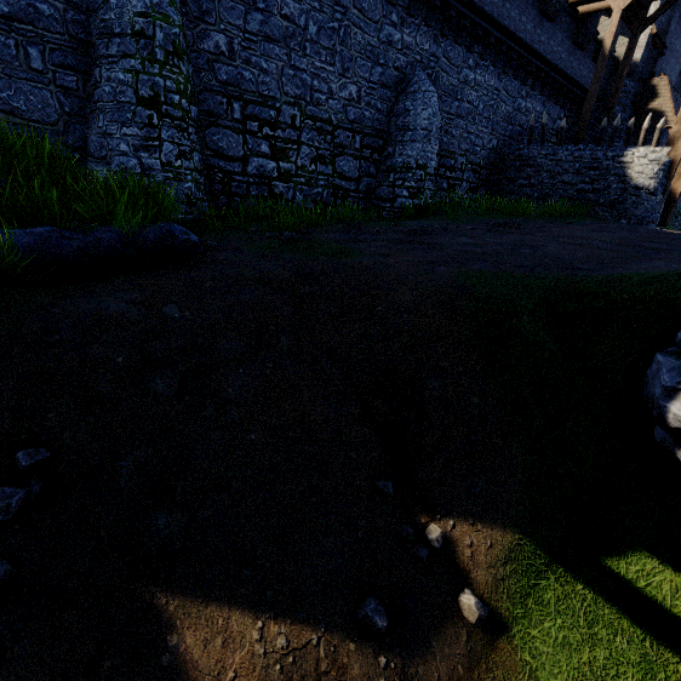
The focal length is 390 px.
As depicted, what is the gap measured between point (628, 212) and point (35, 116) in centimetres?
2114

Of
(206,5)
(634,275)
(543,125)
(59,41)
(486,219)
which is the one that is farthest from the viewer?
(543,125)

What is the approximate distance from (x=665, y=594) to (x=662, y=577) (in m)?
0.19

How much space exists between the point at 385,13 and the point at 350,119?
3.60 metres

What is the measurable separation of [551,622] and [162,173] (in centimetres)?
1159

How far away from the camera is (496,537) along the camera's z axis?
4.75m

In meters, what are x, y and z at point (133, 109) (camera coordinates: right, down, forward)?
(-4.88, -5.43, 9.48)

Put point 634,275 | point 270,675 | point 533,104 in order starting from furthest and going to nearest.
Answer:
point 533,104
point 634,275
point 270,675

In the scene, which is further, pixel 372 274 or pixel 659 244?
pixel 659 244

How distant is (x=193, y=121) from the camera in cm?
1063

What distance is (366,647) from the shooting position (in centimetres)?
361

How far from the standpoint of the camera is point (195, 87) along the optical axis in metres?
11.3

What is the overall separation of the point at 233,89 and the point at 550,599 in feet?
46.4

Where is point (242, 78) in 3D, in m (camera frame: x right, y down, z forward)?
(-2.91, -7.81, 12.01)

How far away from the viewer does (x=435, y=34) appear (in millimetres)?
15997

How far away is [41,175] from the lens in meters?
5.61

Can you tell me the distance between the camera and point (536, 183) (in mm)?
19860

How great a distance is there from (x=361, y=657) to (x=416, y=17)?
1923 centimetres

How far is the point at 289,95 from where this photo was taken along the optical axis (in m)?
13.1

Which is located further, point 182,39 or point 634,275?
point 182,39

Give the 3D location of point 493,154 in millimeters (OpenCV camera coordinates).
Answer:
(8178, -9847, 21112)

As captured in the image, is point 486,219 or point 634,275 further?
point 486,219

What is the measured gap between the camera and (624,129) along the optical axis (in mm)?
24968
